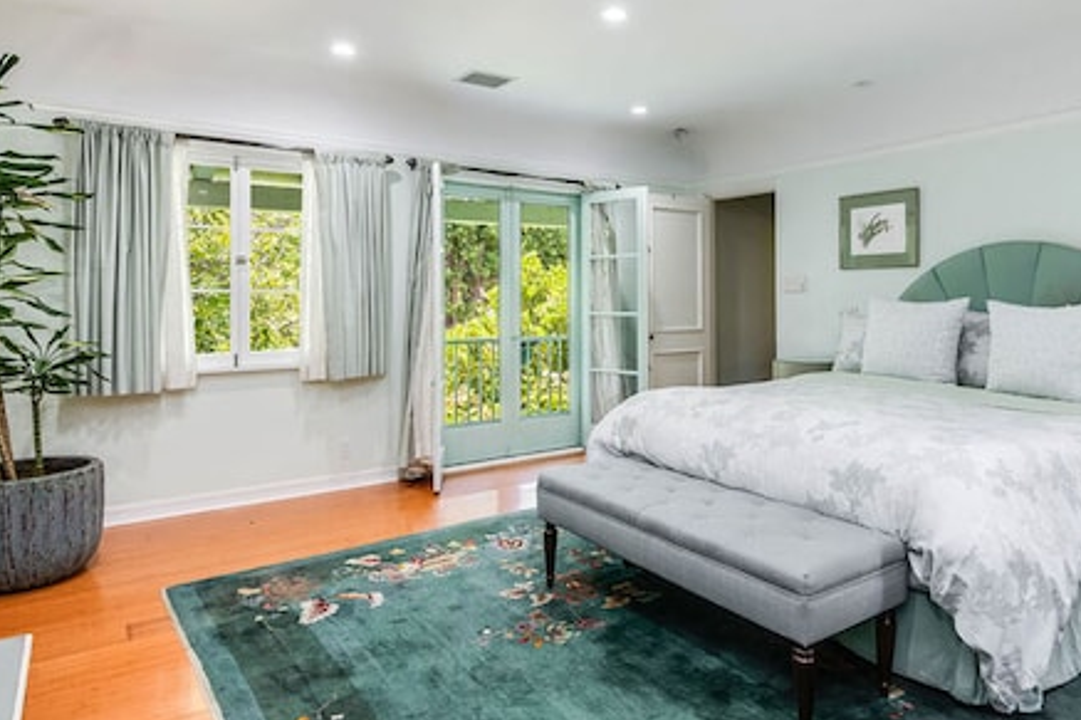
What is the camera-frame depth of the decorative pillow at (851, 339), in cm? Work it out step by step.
Edge pixels: (854, 308), (846, 372)
Actual size parallel to the image plane ≈ 39.5 cm
Size in the image = sqrt((854 - 846)^2 + (372 - 308)^2) = 64 px
Focal length ≈ 750 px
Depth = focal length * actual size / size in the image = 750 * 39.5 / 64 = 462.9 cm
